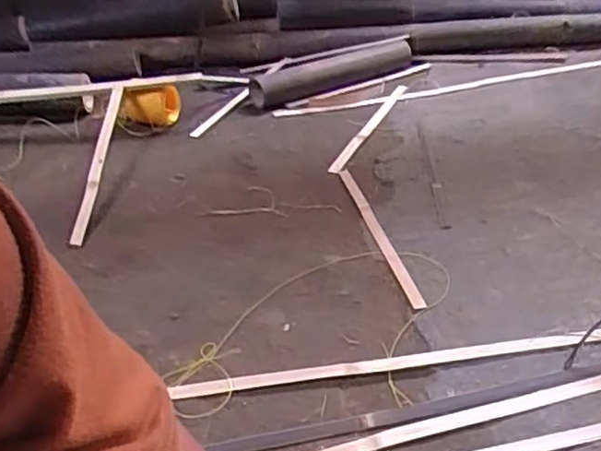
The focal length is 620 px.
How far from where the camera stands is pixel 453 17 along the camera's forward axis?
1.756 m

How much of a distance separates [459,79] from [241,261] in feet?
3.015

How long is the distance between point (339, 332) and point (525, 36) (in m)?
1.243

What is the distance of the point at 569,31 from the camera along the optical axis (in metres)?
1.757

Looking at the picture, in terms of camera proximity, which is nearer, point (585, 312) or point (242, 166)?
point (585, 312)

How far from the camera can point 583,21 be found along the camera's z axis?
5.846 feet

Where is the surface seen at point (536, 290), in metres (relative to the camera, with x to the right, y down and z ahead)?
(0.382, 0.103, 0.954)

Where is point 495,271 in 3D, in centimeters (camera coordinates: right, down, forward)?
(32.7, 7.7, 100.1)

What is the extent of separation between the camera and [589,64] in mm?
1700

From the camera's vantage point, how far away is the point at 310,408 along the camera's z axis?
0.780 metres

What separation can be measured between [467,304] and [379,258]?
0.180 metres

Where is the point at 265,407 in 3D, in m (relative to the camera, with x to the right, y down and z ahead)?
(-0.043, 0.234, 0.786)

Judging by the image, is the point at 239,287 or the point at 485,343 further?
the point at 239,287

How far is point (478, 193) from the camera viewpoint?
119.3 cm

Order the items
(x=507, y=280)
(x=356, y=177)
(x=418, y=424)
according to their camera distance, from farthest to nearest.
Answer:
1. (x=356, y=177)
2. (x=507, y=280)
3. (x=418, y=424)

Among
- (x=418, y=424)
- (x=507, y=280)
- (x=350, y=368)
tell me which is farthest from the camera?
(x=507, y=280)

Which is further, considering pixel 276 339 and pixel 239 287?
pixel 239 287

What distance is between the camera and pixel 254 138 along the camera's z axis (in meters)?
1.421

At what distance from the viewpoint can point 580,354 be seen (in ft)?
2.672

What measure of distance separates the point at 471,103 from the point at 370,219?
55.6 cm

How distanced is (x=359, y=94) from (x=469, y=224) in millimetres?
601

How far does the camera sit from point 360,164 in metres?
1.324

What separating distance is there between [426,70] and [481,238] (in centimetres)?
74.9
